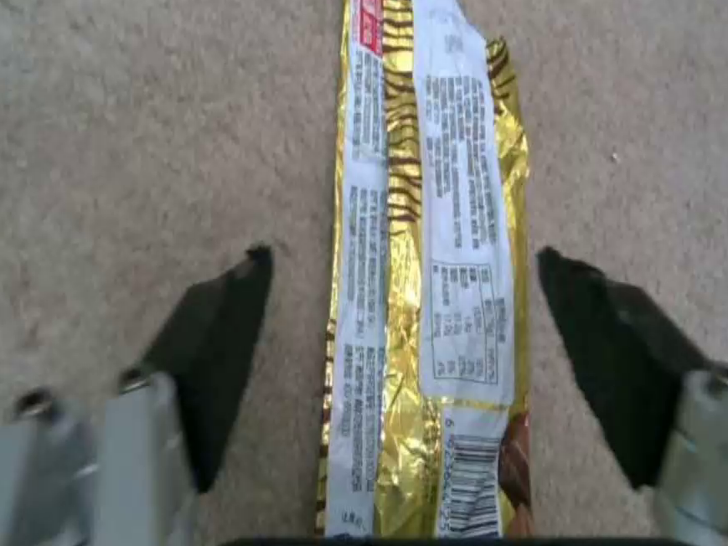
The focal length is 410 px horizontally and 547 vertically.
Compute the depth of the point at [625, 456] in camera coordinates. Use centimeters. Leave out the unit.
9.6
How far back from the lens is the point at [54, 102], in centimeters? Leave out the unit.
12.3
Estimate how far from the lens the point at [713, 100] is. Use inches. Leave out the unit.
8.4
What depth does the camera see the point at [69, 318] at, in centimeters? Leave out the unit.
11.0
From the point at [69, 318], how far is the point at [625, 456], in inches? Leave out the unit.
5.6
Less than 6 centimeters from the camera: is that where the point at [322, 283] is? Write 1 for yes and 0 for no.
0
